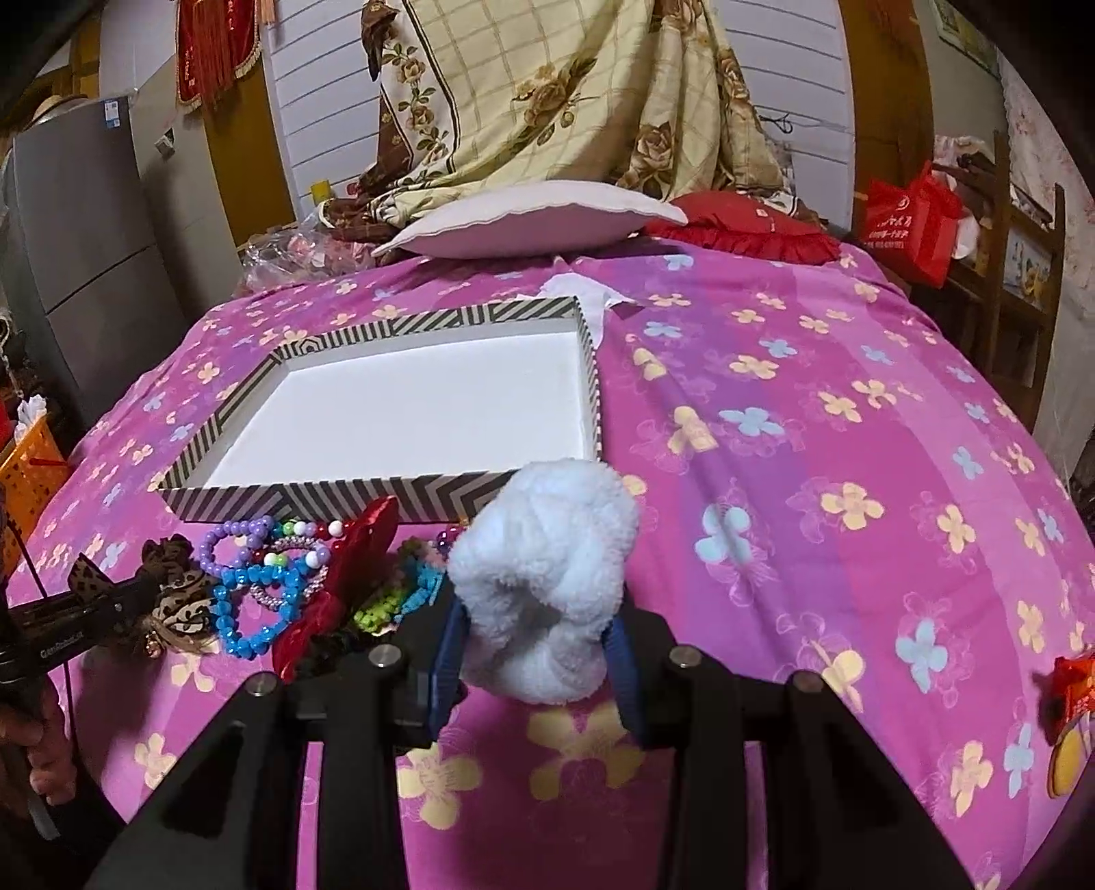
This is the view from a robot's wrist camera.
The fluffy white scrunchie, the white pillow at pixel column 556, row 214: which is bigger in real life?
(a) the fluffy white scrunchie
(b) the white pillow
b

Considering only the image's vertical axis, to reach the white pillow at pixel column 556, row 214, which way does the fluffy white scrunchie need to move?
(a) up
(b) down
a

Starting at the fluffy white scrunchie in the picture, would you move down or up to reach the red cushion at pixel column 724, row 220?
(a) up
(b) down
a

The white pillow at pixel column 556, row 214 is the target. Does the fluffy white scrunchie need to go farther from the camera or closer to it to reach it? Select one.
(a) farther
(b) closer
a

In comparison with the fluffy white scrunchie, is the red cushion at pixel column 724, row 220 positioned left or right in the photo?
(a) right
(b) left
a

